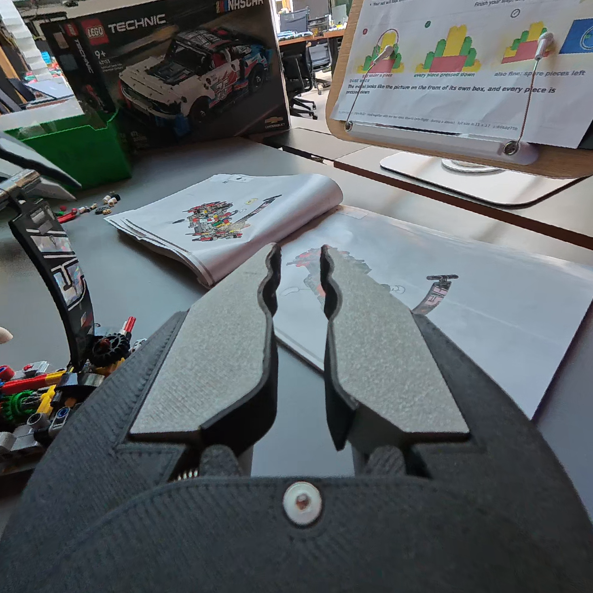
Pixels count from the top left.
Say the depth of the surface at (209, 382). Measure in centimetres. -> I'd estimate 7.5 centimetres.
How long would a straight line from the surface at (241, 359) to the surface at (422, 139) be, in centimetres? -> ~33.0 centimetres
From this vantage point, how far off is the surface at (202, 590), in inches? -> 1.7 inches from the camera.
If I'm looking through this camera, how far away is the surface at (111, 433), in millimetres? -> The camera is 65 millimetres from the surface at (111, 433).
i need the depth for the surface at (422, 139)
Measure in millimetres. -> The surface at (422, 139) sits about 322 millimetres away.
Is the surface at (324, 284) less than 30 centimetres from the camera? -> Yes
